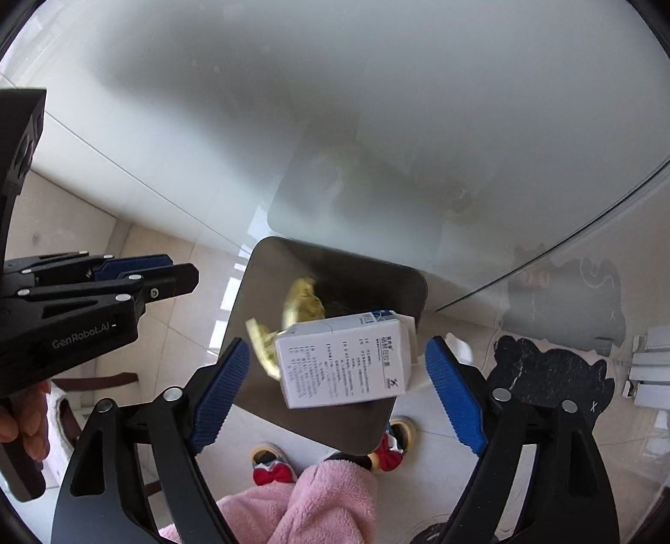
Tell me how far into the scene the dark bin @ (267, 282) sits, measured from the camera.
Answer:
Along the camera's viewing axis, the dark bin @ (267, 282) is 29 centimetres out.
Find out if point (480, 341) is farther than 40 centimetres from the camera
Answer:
Yes
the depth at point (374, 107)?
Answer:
Point (374, 107) appears at a camera distance of 8 centimetres.
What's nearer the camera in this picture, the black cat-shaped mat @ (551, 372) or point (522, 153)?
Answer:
When the black cat-shaped mat @ (551, 372) and point (522, 153) are compared by distance to the camera, the closer is point (522, 153).
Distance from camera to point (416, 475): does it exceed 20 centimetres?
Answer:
Yes
